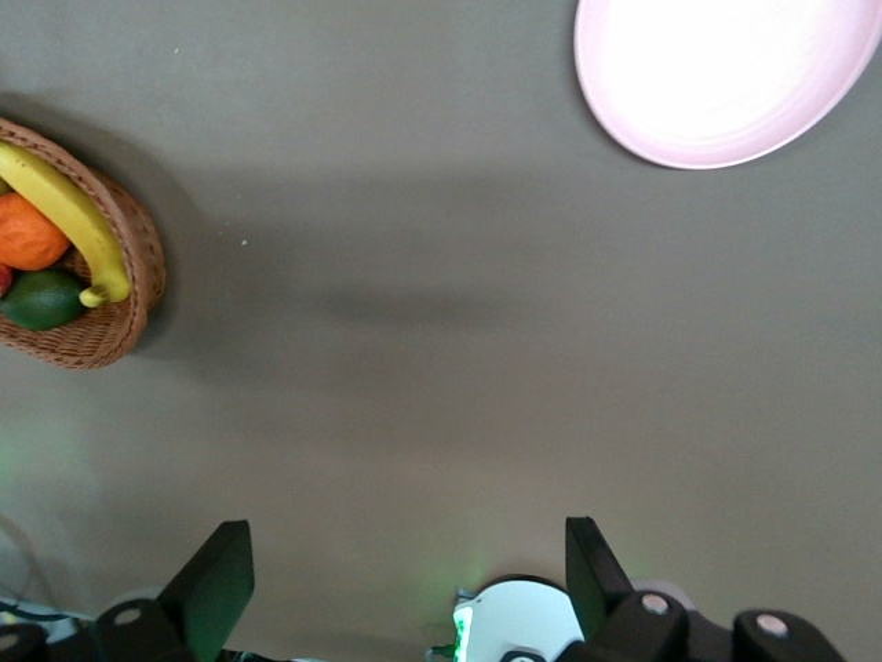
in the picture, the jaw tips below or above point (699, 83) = below
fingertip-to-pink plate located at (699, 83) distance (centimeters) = 39.4
